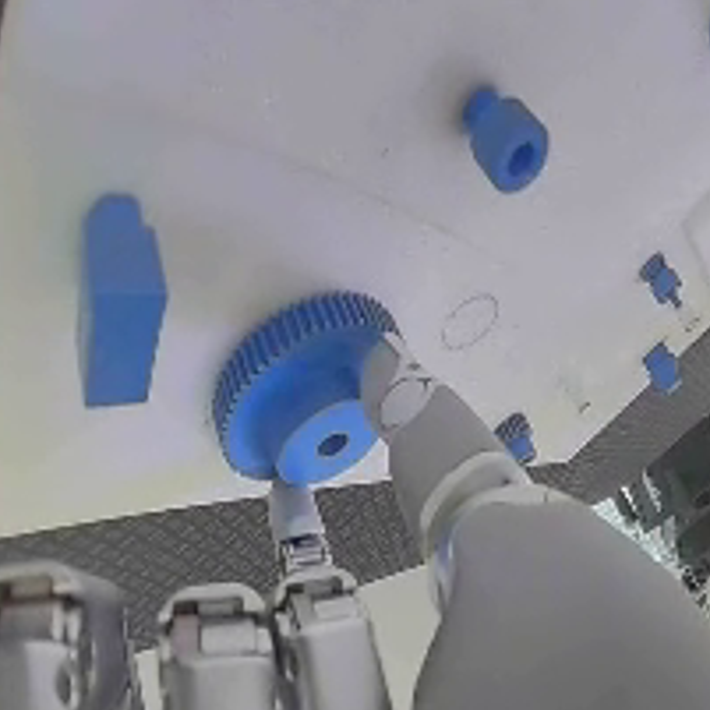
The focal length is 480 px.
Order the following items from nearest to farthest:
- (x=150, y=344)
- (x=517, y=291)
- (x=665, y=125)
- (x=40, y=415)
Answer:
(x=150, y=344)
(x=40, y=415)
(x=665, y=125)
(x=517, y=291)

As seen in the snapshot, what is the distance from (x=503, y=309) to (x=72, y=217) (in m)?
0.141

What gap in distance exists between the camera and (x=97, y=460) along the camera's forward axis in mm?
130

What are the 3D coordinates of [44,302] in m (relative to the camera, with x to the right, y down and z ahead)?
(-0.065, -0.013, 0.092)

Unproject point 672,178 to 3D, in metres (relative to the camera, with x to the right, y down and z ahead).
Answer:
(0.117, -0.063, 0.158)

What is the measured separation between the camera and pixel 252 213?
0.340 feet

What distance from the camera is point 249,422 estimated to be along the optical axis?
0.132 meters

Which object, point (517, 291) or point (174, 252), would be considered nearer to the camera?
point (174, 252)

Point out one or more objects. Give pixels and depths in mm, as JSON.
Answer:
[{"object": "short blue peg", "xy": [506, 139], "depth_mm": 86}, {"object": "small blue block", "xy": [121, 294], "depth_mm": 73}]

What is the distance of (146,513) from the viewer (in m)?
0.162

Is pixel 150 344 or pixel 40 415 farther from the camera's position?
pixel 40 415

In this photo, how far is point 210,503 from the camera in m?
0.179

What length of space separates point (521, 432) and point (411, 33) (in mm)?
191

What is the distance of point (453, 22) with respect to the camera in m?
0.090

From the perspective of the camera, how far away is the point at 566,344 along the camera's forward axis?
220mm

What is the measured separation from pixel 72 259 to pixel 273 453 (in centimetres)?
6.8

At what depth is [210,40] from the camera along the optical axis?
0.075 m

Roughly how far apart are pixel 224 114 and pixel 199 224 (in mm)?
21
